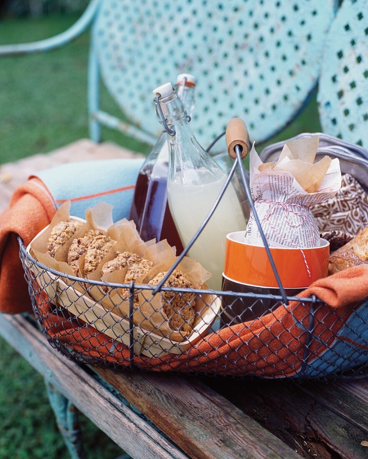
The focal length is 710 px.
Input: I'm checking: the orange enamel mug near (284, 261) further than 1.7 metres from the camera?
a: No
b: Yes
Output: a: No
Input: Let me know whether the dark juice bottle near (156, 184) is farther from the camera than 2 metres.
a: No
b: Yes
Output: a: No
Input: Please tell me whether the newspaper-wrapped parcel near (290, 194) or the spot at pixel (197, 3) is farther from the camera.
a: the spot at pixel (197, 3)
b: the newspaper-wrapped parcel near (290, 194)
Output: a: the spot at pixel (197, 3)
